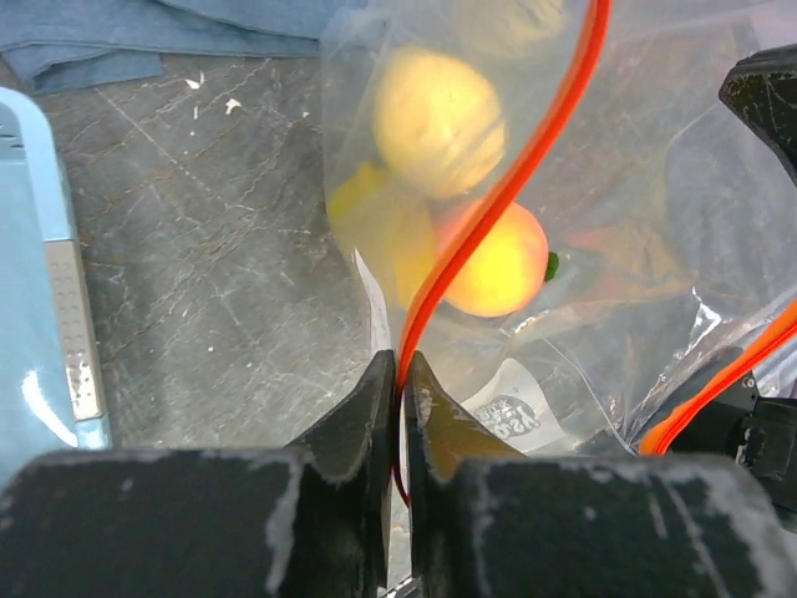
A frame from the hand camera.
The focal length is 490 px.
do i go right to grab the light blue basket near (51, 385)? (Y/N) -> N
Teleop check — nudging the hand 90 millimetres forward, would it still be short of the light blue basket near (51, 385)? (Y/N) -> N
